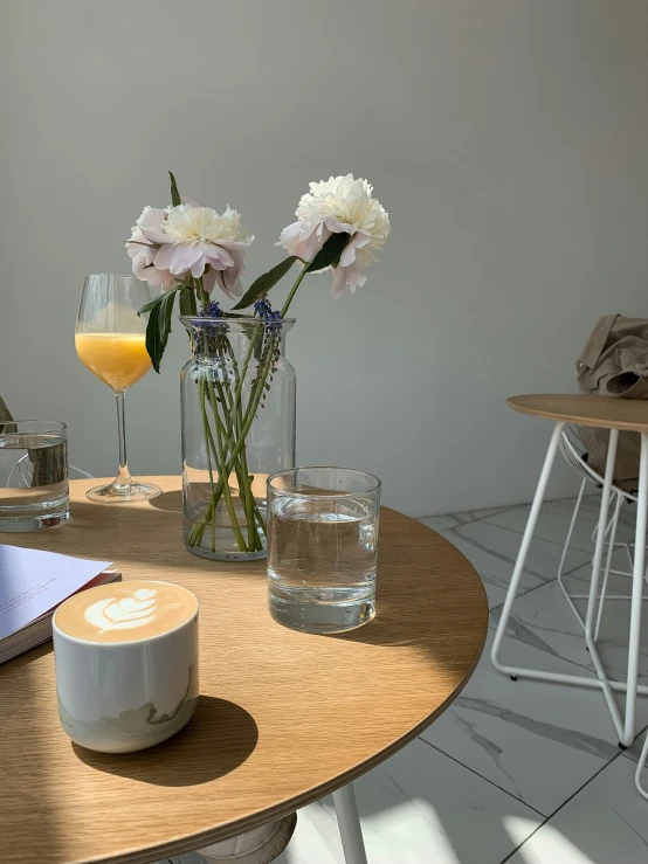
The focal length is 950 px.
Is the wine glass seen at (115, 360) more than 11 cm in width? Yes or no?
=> No.
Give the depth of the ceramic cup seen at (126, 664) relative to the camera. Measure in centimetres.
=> 51.5 cm.
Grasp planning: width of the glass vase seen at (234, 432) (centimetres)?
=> 8.4 cm.
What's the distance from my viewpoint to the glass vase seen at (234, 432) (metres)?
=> 0.720 m.
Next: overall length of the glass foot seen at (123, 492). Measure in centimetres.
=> 7.3 cm.
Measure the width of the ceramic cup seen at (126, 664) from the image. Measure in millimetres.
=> 80 mm.
